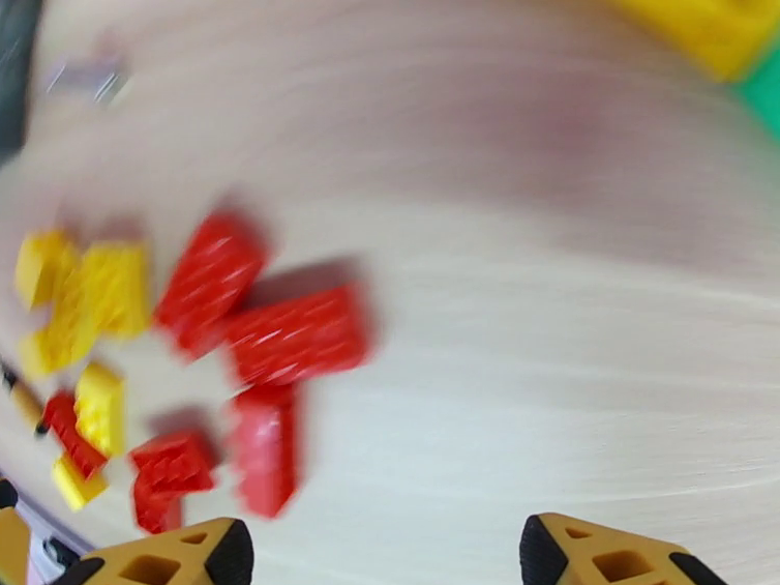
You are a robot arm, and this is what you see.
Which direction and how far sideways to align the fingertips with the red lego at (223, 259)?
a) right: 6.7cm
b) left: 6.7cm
b) left: 6.7cm
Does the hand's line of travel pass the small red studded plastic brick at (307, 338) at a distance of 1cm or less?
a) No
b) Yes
a) No
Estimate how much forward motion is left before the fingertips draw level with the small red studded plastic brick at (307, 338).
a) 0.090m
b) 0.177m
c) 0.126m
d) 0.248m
a) 0.090m
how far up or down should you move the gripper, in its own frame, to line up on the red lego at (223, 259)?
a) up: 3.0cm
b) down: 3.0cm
a) up: 3.0cm
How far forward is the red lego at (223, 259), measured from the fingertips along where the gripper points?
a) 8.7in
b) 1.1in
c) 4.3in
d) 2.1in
c) 4.3in
